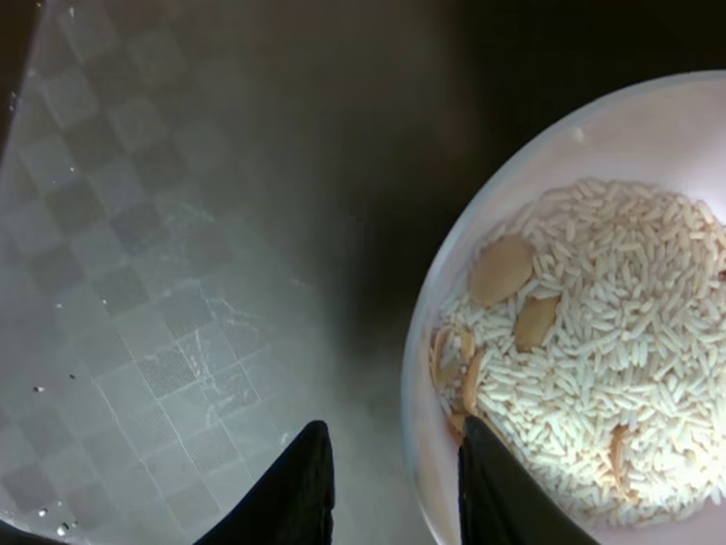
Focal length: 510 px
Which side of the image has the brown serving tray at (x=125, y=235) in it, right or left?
Left
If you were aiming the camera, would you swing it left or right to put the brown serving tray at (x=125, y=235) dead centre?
Left
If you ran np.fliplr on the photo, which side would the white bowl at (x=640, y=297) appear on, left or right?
Left
